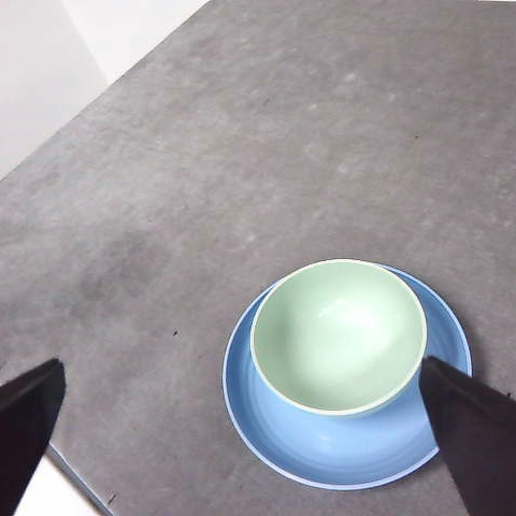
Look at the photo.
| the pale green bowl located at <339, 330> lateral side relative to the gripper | Right |
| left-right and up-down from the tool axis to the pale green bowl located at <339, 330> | 0.086m to the right, then 0.144m down |
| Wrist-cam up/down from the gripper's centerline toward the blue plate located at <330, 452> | Down |
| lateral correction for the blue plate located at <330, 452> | 0.068m to the right |
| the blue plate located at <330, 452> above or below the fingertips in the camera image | Below |
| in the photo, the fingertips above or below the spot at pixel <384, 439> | Above |
